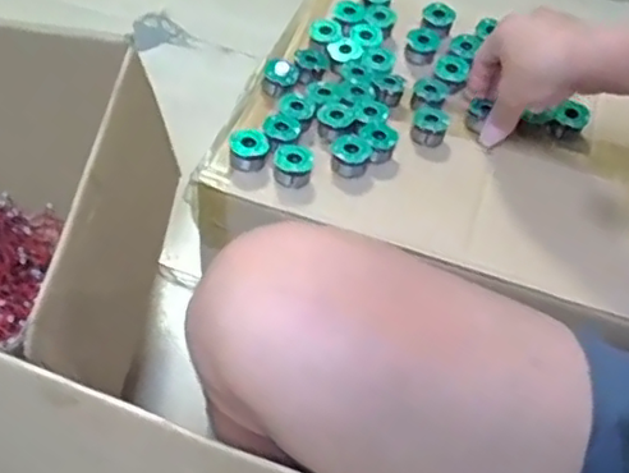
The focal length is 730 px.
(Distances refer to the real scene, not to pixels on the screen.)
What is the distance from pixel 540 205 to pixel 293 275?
1.048ft

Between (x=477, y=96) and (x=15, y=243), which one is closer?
(x=477, y=96)

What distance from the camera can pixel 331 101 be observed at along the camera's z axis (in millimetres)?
639

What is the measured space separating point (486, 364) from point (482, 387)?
0.44 inches

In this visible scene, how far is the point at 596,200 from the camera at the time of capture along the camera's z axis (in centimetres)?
62.3

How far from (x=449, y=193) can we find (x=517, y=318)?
235 millimetres

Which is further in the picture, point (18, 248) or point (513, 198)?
point (18, 248)

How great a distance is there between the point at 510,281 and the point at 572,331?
0.150 metres

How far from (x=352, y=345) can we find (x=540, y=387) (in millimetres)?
93

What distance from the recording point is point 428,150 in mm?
638

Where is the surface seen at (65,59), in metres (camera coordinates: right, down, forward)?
(-0.286, -0.203, 0.830)

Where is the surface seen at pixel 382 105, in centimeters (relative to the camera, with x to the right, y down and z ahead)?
(5.9, -11.3, 64.1)

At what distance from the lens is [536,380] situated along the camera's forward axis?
0.355m

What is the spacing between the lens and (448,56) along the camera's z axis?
0.695 m

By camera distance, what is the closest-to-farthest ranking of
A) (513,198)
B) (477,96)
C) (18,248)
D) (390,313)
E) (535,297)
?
(390,313), (535,297), (513,198), (477,96), (18,248)

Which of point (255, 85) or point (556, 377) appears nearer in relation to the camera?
point (556, 377)

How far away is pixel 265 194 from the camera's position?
0.576 metres

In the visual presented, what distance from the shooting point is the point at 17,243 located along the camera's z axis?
967 mm

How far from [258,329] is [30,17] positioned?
1195 mm

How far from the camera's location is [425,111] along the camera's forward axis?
0.645 metres

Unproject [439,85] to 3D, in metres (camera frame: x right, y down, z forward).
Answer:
(0.113, -0.138, 0.681)

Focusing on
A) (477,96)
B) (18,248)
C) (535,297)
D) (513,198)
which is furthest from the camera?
(18,248)

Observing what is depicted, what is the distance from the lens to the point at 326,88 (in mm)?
651
